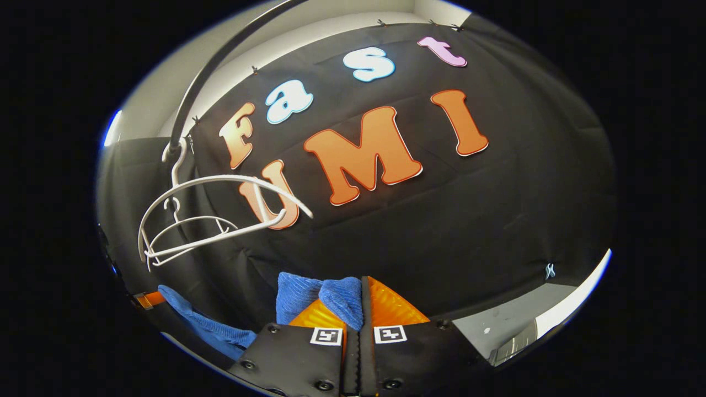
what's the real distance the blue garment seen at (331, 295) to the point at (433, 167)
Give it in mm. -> They're about 602 millimetres apart.
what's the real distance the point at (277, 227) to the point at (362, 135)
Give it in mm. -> They're about 553 millimetres apart.
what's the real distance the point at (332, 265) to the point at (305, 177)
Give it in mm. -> They're about 438 millimetres apart.
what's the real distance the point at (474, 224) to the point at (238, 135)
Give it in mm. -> They're about 1172 millimetres apart.
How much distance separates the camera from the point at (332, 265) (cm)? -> Approximately 73.1 centimetres.
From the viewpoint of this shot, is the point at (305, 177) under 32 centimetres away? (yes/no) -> no
